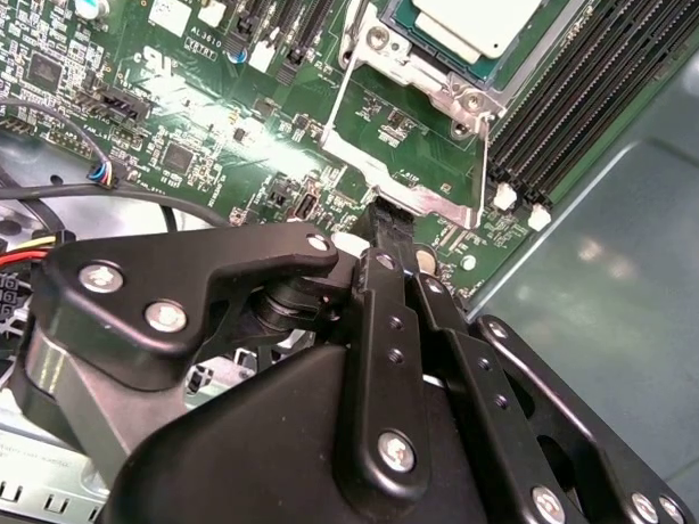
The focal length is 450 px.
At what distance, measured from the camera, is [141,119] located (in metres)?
0.189

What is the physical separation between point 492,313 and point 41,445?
8.10 inches

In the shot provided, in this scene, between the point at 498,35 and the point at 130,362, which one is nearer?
the point at 130,362

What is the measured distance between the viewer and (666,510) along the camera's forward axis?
0.272ft

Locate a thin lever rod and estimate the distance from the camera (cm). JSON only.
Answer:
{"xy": [355, 27], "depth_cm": 16.9}

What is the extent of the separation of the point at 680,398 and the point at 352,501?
0.121m

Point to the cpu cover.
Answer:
[412, 197]

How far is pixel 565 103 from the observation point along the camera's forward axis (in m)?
0.188

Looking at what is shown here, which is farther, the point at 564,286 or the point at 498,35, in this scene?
the point at 564,286

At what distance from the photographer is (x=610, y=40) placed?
6.89 inches

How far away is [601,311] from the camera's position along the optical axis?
170mm

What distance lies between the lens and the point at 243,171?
0.203 m

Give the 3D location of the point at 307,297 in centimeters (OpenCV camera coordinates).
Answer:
(-1.1, 0.9, 11.5)

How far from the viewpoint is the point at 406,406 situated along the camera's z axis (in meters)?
0.074

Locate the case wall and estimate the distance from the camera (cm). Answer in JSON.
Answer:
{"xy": [600, 281], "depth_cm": 17.7}

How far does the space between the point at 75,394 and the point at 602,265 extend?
0.599 ft

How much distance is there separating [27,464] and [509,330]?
0.634 ft

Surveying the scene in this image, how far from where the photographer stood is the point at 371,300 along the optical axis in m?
0.099

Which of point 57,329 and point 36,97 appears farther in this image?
point 36,97

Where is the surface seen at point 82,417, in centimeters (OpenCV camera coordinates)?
(-3.9, 2.3, 6.6)
